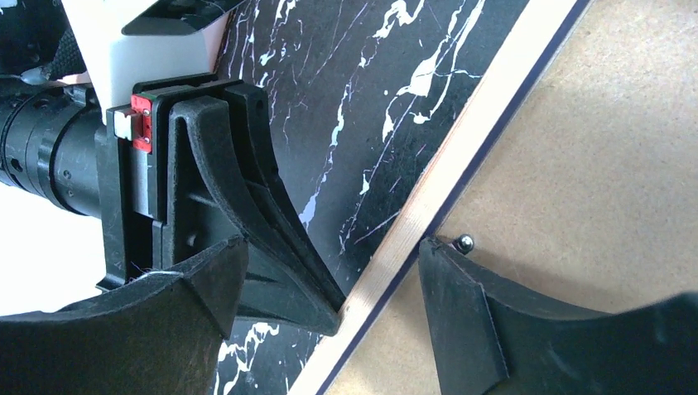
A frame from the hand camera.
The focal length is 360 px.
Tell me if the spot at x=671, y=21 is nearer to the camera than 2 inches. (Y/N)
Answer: N
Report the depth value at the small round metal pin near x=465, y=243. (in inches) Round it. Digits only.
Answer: 6
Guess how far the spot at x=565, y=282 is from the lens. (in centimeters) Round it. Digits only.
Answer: 12
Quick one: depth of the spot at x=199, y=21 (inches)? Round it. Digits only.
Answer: 6
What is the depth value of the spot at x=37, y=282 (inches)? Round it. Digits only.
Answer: 22
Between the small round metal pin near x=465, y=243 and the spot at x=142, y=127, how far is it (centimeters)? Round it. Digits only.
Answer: 13
